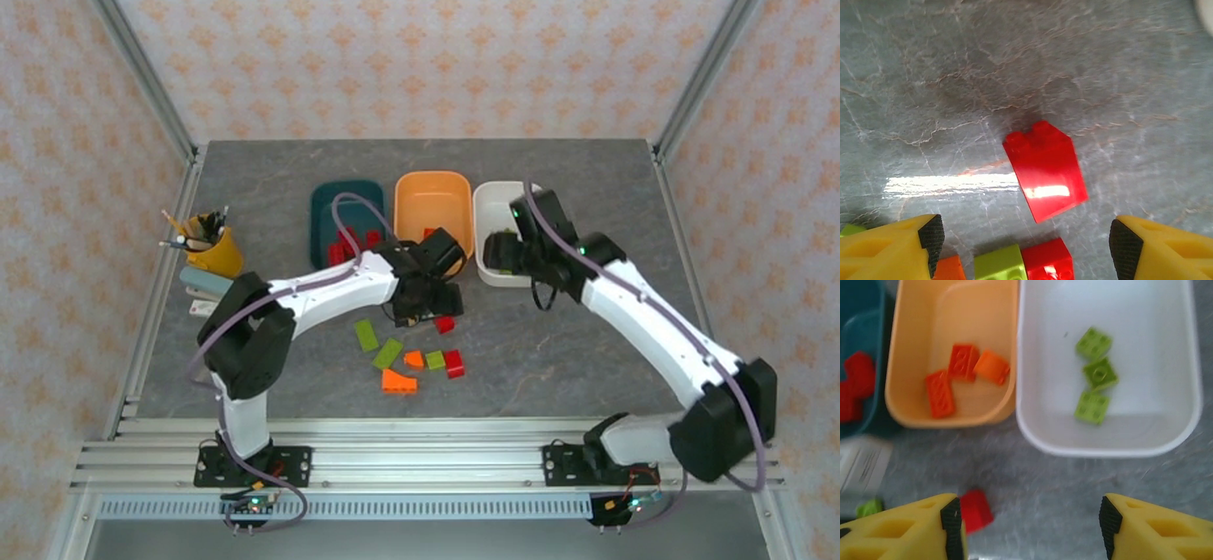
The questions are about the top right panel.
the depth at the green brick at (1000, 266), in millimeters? 145 millimeters
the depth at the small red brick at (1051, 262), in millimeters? 151 millimeters
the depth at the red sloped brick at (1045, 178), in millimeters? 112 millimeters
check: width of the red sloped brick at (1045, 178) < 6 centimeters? Yes
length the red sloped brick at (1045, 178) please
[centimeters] 4.7 centimeters
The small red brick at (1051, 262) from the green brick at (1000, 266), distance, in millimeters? 34 millimeters
